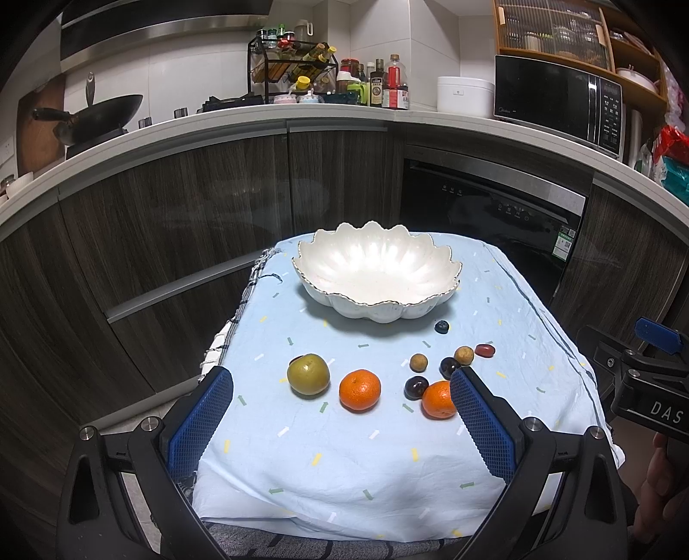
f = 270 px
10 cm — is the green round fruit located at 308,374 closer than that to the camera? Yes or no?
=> no
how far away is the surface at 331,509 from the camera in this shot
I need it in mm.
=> I'd estimate 188 mm.
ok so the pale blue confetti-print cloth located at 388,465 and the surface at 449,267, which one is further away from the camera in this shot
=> The surface at 449,267, I'd say.
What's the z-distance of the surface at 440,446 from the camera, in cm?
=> That's 23 cm.
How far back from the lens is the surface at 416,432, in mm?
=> Approximately 249 mm.
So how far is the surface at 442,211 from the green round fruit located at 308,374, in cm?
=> roughly 70 cm
